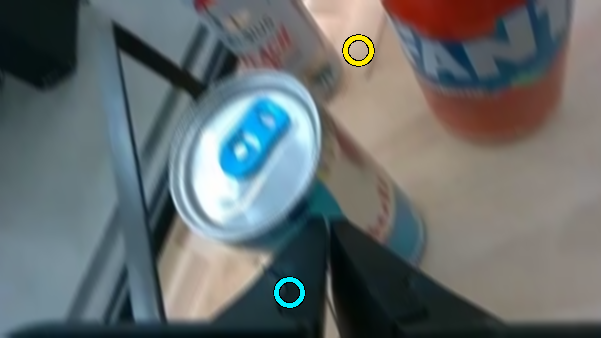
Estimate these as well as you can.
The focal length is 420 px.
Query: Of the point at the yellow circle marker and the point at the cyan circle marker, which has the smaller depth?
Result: the point at the cyan circle marker
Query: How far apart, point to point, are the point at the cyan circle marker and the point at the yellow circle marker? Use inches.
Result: 11.6 inches
